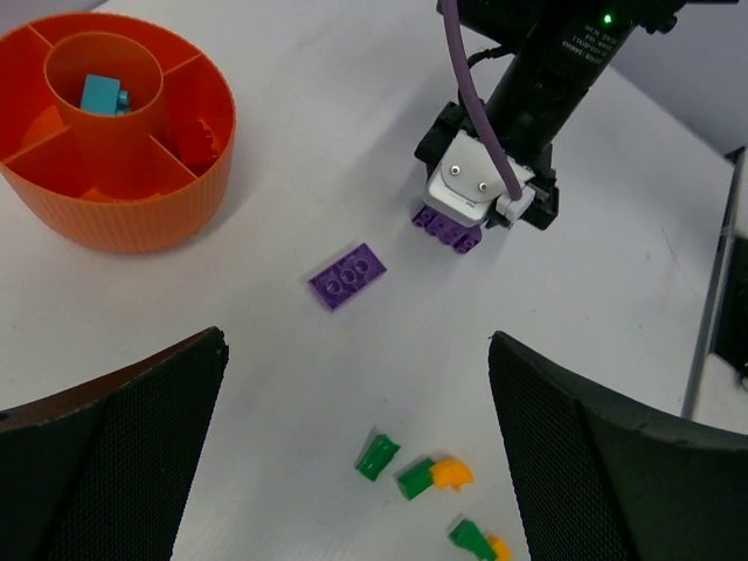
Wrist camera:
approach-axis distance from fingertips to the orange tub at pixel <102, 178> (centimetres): 17.0
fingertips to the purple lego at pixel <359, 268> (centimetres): 24.6
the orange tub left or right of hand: left
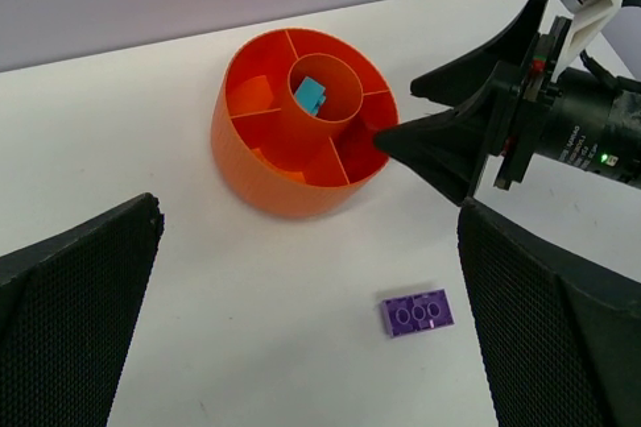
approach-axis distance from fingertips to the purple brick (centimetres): 8.9
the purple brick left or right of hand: right
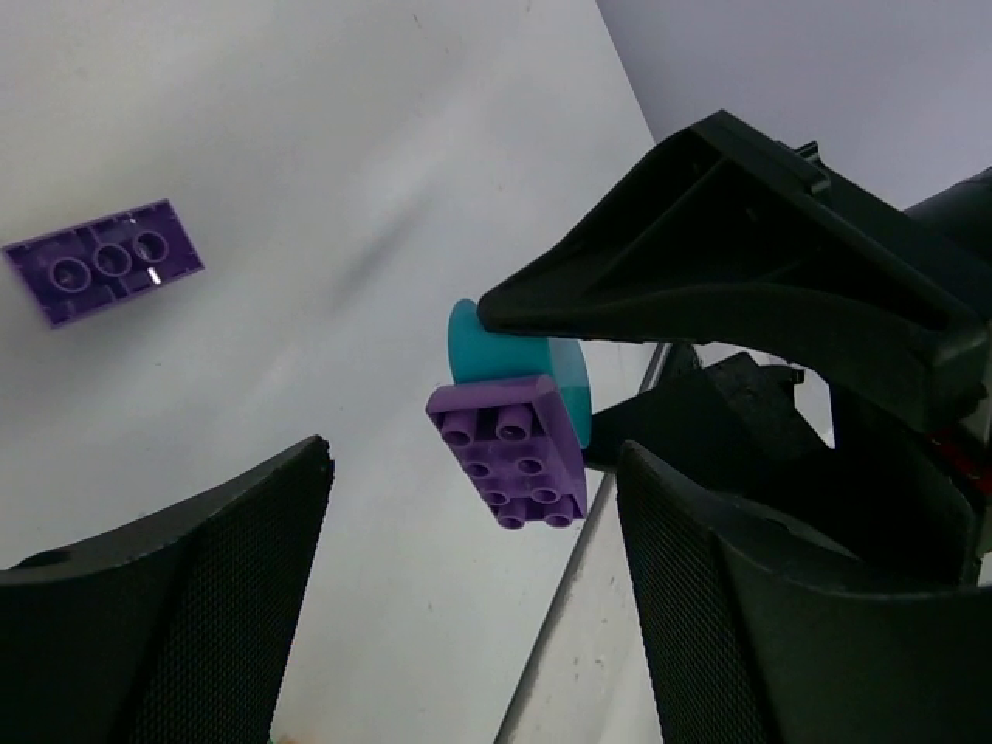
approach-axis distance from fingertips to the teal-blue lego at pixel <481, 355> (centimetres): 3.7
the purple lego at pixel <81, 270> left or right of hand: left
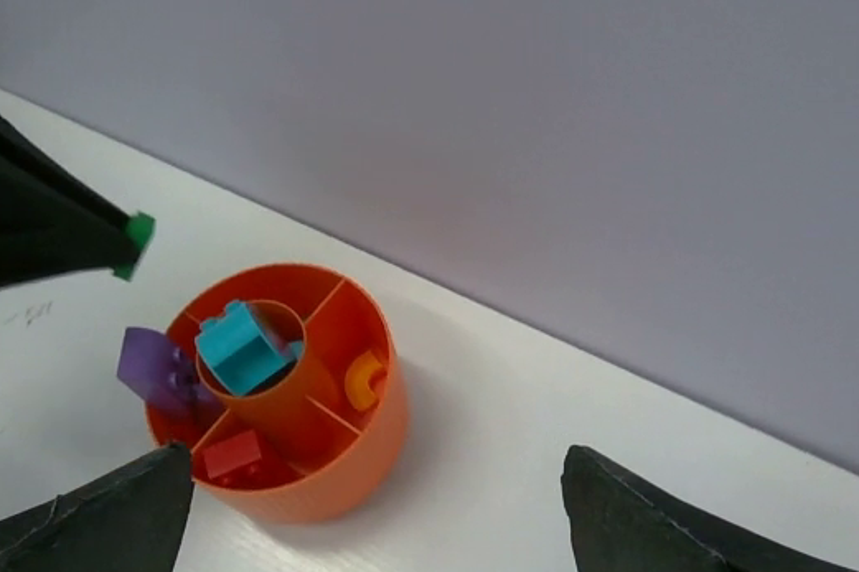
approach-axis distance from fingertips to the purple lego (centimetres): 15.0
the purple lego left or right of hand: left
